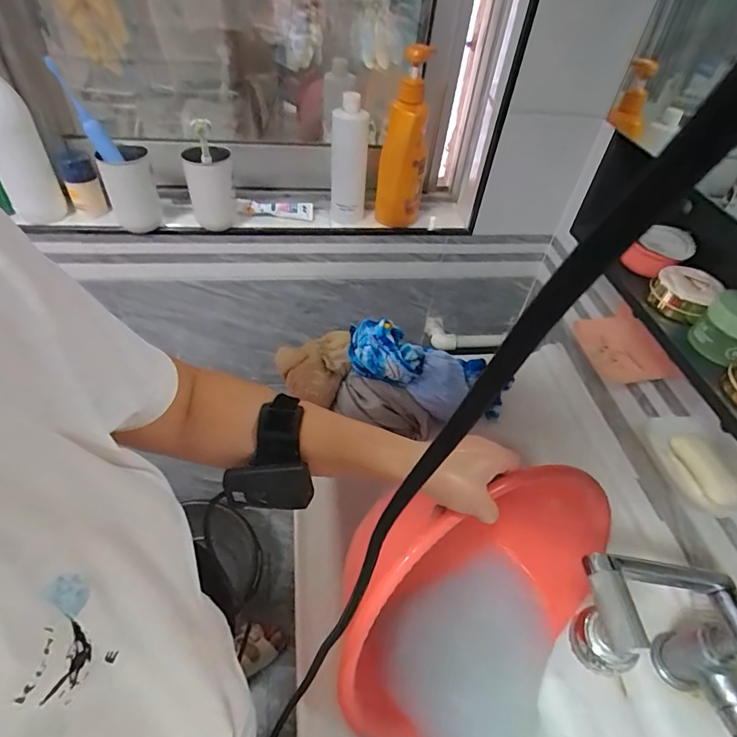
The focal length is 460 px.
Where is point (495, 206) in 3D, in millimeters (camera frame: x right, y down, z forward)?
(305, -391, 1097)

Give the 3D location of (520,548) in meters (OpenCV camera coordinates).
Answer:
(0.212, 0.251, 0.636)

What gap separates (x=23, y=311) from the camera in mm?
236

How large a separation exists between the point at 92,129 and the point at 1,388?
0.61m

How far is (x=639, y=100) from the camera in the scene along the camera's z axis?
0.84 metres

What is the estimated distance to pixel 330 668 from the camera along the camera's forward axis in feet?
1.62

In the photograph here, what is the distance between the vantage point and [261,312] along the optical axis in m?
0.93

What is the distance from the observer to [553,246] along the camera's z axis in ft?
3.02

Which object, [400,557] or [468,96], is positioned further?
[468,96]

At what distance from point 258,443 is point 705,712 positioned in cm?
58.2

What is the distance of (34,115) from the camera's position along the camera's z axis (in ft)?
2.27

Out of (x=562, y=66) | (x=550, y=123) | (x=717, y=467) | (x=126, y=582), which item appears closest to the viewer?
(x=126, y=582)

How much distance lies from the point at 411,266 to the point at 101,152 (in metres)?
0.55

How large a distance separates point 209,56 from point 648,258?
1.41m

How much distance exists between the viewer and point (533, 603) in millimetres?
635

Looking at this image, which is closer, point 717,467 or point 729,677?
point 729,677

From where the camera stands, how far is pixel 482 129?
2.953 ft

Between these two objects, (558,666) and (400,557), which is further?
(558,666)

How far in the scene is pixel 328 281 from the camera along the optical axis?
906mm

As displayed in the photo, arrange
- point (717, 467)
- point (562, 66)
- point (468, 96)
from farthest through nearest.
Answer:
point (468, 96)
point (562, 66)
point (717, 467)

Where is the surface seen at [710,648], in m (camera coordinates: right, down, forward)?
(0.337, 0.276, 0.448)

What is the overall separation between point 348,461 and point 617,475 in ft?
1.70

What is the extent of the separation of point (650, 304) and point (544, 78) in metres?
0.37
